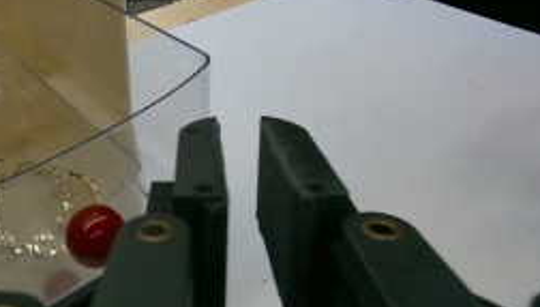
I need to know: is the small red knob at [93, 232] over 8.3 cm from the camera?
yes
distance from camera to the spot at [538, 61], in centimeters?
About 51.6 cm.
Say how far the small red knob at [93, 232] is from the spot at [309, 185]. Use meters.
0.063 m
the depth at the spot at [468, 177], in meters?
It's roughly 0.372 m from the lens.
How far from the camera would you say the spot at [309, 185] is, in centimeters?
Its depth is about 8.1 cm.
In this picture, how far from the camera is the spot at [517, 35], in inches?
I'd say 22.0 in.
